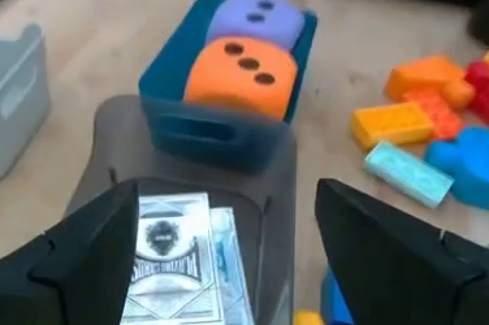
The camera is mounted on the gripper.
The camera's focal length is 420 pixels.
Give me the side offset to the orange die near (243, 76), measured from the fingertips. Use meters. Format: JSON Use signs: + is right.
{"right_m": 0.034}
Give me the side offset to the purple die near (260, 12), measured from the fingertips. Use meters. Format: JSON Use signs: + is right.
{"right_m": 0.059}
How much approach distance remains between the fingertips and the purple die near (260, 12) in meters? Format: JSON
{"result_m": 0.310}
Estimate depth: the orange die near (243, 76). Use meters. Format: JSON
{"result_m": 0.325}
